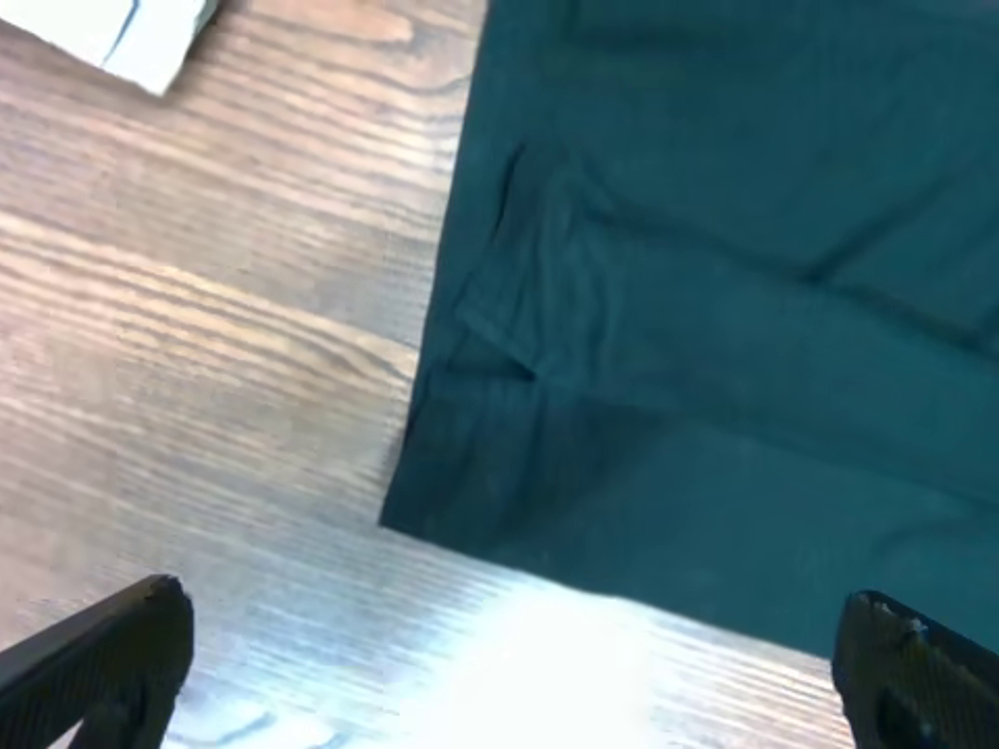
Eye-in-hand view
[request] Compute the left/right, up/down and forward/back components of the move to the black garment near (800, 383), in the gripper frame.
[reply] right 11.8 cm, down 5.5 cm and forward 18.2 cm
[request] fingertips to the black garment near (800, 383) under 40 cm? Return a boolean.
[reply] true
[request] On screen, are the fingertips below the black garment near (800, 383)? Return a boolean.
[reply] true
